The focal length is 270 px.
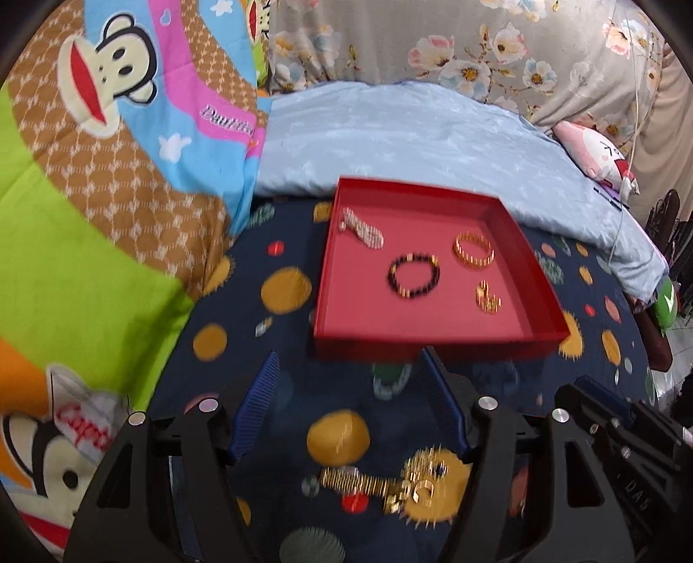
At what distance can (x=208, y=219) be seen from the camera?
0.301 m

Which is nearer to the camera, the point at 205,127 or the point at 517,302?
the point at 517,302

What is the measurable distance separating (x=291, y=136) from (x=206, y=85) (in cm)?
22.2

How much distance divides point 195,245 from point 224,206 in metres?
0.066

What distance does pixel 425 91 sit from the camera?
0.813m

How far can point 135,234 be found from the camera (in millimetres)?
213

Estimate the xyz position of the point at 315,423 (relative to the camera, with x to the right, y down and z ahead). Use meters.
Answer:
(-0.024, 0.110, 0.185)

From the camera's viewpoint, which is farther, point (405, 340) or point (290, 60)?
point (290, 60)

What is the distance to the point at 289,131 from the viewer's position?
1.586 ft

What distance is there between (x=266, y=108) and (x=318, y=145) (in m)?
0.272

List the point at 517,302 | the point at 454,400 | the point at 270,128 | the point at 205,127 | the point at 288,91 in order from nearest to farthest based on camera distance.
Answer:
the point at 454,400 < the point at 517,302 < the point at 205,127 < the point at 270,128 < the point at 288,91

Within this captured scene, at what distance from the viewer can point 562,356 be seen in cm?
22.2

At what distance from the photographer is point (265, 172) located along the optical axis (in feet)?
1.208

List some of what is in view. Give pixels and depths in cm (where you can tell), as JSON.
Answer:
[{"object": "dark bead bracelet", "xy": [413, 276]}, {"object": "monkey-print blanket", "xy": [108, 173]}, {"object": "red tray", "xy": [436, 344]}, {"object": "gold bangle", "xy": [474, 251]}, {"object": "light blue quilt", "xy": [412, 138], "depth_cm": 50.4}]

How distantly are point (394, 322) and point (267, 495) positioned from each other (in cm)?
19.1

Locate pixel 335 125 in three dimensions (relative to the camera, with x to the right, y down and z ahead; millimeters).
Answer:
(-25, -345, 520)

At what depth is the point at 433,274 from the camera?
0.959ft

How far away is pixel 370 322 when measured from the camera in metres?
0.250
